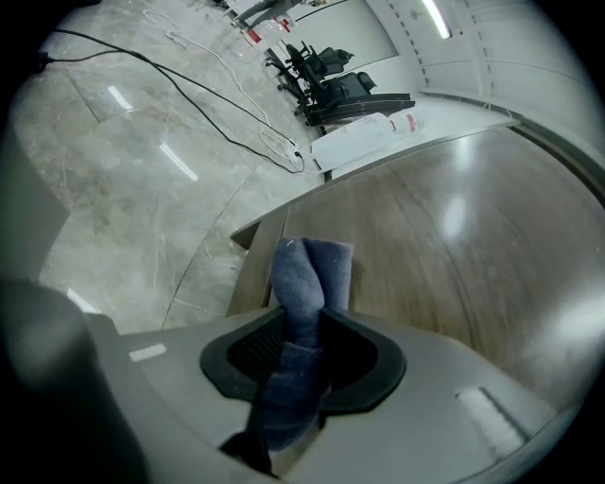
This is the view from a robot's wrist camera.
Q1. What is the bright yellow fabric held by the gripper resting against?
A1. The fabric is blue-grey, not yellow.

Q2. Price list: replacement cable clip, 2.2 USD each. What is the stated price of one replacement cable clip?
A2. 2.2 USD

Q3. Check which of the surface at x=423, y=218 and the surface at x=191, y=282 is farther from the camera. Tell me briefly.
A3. Farther: the surface at x=191, y=282

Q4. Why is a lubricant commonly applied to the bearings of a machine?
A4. A lubricant reduces friction and wear between the moving parts.

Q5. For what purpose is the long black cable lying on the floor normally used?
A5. Carrying electrical power or signals.

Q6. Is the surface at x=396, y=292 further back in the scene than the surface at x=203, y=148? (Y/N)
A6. N

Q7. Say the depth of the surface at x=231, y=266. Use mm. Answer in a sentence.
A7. That's 342 mm.

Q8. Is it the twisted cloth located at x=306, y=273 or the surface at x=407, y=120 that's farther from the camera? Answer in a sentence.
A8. The surface at x=407, y=120 lies farther out.

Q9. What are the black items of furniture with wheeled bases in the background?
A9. Office chairs.

